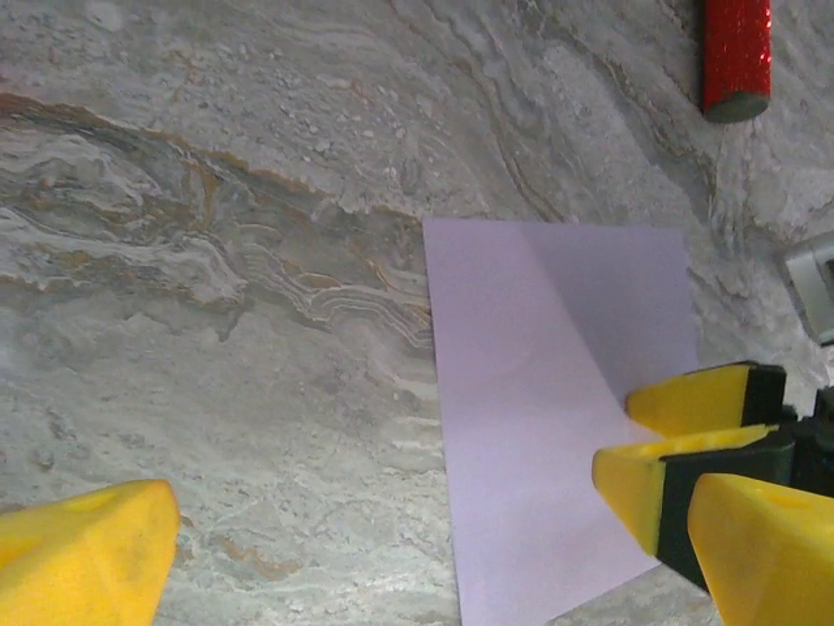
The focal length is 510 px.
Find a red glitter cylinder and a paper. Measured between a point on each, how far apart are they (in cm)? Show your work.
Red glitter cylinder: at (736, 29), depth ≈ 33.3 cm
Paper: at (557, 318), depth ≈ 26.7 cm
Gap in the image plane ≈ 23.4 cm
Depth gap = 33.3 - 26.7 = 6.6 cm
Straight-line distance = √(gap in the image plane² + depth gap²) = √(23.4² + 6.6²) = 24.3 cm
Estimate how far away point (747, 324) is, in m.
0.361
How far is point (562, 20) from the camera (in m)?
0.289
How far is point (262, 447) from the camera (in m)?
0.187
